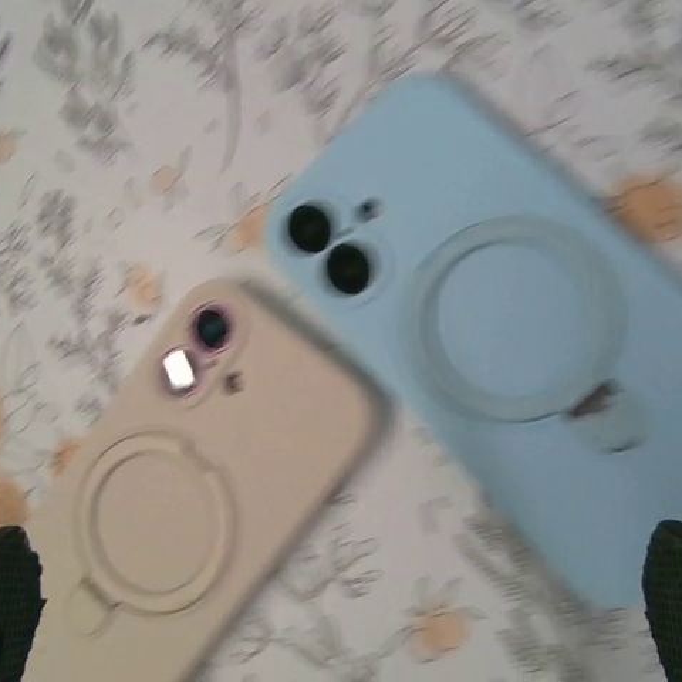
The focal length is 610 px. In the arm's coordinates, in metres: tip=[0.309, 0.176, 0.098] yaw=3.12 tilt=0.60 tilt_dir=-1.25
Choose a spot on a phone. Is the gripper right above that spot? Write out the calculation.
Phone: pixel (621, 419)
Where the gripper would land: (418, 493)
Error right in the image ≈ 0.056 m
Error up in the image ≈ 0.022 m
Image right, in the arm's axes = (cos(yaw), sin(yaw)) = (cos(3.12), sin(3.12)) = (-1.000, 0.022)
Image up, in the arm's axes = (-sin(yaw), cos(yaw)) = (-0.022, -1.000)
Move = error right · image right + error up · image up = 0.056 · (-1.000, 0.022) + 0.022 · (-0.022, -1.000) = (-0.056, -0.021) m
Target = tip + move = (0.309, 0.176) + (-0.056, -0.021) = (0.253, 0.155) m
Distance to move = √((-0.056)² + (-0.021)²) = 0.060 m
Lined up (within 0.02 m)? 0.060 ≥ 0.02, so no
